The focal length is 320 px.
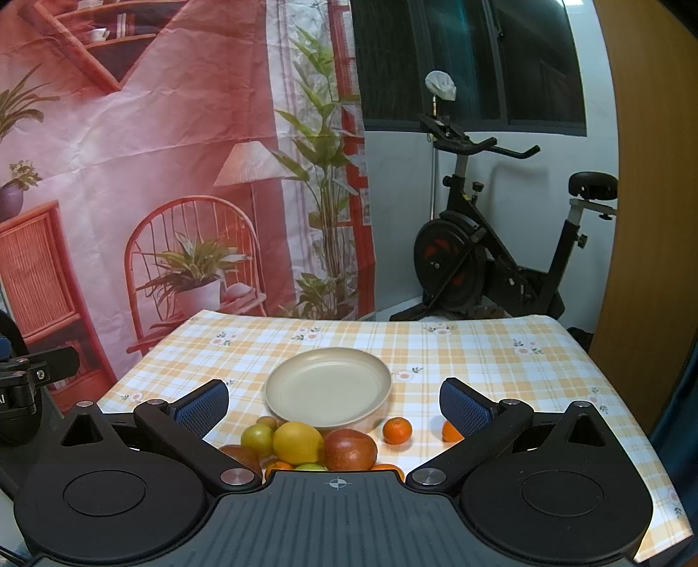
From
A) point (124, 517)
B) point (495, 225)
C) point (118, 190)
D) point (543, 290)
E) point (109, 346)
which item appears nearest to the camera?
point (124, 517)

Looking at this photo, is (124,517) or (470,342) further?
(470,342)

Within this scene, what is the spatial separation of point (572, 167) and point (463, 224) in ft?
1.970

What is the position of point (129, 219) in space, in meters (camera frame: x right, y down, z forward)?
(-0.510, -0.214, 0.679)

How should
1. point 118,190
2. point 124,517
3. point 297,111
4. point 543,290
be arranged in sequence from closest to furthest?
point 124,517 < point 118,190 < point 297,111 < point 543,290

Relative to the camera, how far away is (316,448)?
36.2 centimetres

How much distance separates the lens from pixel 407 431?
38.2 cm

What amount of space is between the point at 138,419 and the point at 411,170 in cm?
182.8

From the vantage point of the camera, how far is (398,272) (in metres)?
1.820

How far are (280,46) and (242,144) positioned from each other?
375mm

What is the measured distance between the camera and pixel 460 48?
1.415 m

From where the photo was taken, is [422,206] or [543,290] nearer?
[543,290]

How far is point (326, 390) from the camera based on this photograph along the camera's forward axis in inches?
20.03

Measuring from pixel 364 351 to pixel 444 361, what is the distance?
14.4 cm

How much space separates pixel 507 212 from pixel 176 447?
1.711 meters

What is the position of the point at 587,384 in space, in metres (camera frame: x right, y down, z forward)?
(0.425, 0.133, 0.411)

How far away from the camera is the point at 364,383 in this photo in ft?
1.684

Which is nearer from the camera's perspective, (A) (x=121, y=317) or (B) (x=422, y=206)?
(A) (x=121, y=317)

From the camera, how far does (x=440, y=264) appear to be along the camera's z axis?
61.29 inches

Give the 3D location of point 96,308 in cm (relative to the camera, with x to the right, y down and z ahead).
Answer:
(-60.4, 0.9, 67.0)

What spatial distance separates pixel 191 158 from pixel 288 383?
63.6cm

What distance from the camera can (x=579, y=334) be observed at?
3.850ft

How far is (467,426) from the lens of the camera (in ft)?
0.341
